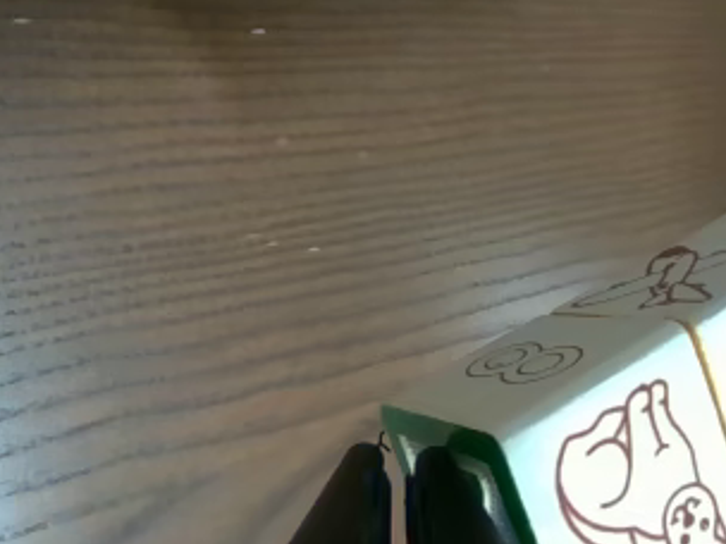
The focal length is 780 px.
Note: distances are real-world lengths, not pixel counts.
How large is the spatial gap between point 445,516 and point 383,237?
145mm

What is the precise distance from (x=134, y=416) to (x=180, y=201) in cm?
5.1

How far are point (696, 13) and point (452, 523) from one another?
0.271 m

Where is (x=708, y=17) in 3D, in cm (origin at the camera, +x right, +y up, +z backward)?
(13.6, 10.0, -29.1)

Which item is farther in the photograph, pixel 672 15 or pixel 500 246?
pixel 672 15

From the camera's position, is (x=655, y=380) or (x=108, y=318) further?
(x=108, y=318)

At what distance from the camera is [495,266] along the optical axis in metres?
0.252

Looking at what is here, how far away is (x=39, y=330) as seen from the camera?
162 mm

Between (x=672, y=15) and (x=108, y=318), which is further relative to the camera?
(x=672, y=15)

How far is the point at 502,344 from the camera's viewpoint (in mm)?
102

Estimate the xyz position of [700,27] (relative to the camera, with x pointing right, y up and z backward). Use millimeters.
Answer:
(132, 95, -289)

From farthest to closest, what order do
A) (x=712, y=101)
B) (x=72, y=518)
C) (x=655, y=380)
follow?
(x=712, y=101)
(x=72, y=518)
(x=655, y=380)

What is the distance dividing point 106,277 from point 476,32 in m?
0.119

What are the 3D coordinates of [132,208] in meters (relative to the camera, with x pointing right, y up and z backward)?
(-0.048, 0.014, -0.165)

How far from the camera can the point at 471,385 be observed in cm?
9.3

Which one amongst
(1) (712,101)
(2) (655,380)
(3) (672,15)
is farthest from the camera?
(1) (712,101)

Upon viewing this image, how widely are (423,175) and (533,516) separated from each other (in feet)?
0.485

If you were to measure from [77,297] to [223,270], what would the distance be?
3.4 cm

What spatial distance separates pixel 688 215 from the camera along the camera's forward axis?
0.330 m

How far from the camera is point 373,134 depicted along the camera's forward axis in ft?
0.661

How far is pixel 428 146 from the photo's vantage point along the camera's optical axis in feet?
0.706

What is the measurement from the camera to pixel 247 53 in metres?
0.170

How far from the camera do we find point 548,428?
8.1cm
